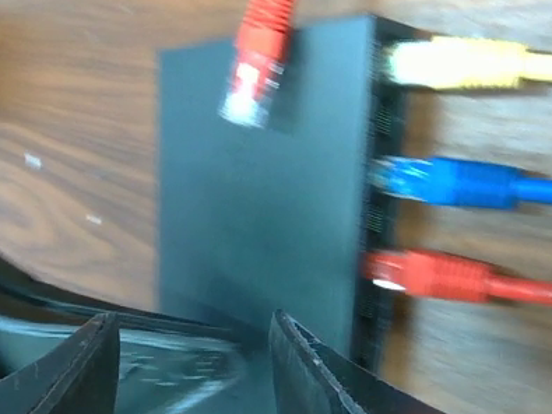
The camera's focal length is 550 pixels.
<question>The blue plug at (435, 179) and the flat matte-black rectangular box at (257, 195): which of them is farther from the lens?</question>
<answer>The flat matte-black rectangular box</answer>
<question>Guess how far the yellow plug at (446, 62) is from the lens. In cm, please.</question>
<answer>14.7 centimetres</answer>
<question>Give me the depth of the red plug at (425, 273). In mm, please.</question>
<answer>158 millimetres</answer>
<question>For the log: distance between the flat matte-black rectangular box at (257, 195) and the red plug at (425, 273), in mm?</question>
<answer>62 millimetres</answer>
